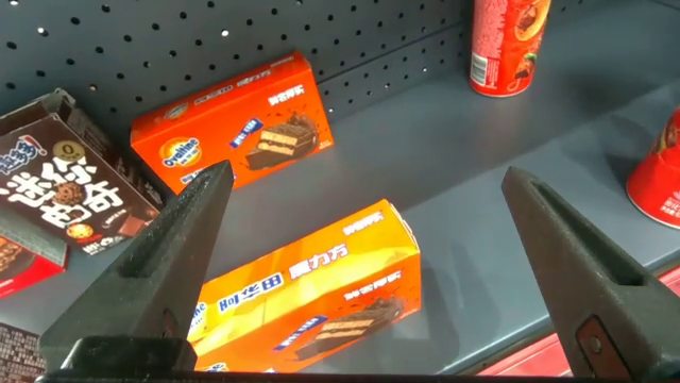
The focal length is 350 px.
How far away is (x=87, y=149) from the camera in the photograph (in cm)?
28.9

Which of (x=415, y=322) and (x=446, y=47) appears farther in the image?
(x=446, y=47)

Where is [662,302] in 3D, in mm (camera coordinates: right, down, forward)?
(66, 22, 72)

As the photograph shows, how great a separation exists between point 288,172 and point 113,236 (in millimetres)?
193

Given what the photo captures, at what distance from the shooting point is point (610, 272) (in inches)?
3.22

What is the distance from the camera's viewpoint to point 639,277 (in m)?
0.079

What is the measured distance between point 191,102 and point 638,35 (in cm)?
52.3

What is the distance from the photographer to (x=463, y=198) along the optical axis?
0.321 metres

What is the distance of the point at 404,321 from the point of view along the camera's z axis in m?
0.263

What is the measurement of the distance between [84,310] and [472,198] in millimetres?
305

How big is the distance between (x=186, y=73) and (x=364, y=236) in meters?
0.250

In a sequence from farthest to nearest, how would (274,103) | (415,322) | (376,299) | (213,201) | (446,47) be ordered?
(446,47) → (274,103) → (415,322) → (376,299) → (213,201)

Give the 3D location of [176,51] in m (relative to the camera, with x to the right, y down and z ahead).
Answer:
(-0.150, -0.129, 0.312)

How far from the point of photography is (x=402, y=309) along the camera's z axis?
9.64 inches

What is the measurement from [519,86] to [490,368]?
293mm

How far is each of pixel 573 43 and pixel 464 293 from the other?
14.56 inches

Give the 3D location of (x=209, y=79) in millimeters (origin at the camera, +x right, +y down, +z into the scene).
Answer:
(-130, -114, 340)

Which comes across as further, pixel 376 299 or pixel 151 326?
pixel 376 299

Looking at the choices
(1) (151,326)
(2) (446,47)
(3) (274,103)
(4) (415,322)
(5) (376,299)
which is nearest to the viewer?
(1) (151,326)

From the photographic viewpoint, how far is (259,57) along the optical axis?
0.344 meters

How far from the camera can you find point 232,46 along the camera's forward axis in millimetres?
327

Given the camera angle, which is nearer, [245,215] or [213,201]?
[213,201]

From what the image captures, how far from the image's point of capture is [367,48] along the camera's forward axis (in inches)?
14.79
